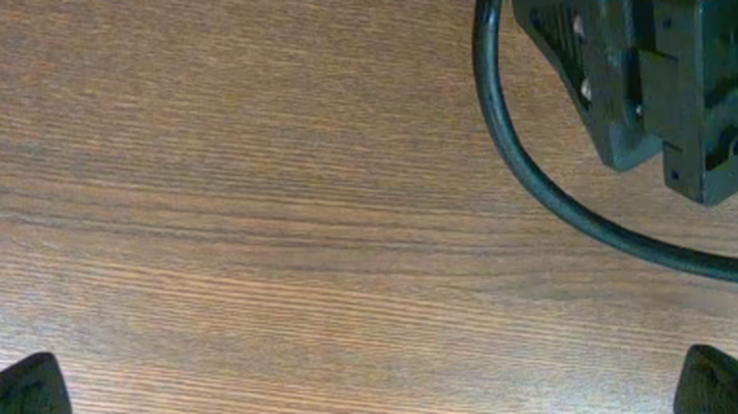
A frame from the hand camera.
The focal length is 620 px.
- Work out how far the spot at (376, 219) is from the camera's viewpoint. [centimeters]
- 27.9 centimeters.
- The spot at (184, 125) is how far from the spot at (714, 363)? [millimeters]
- 231 millimeters.
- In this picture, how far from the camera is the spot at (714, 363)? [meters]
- 0.088 meters.
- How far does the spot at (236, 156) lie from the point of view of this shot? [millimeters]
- 274 millimeters.
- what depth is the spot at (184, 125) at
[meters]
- 0.271 meters.
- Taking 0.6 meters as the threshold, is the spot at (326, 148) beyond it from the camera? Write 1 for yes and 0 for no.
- 0
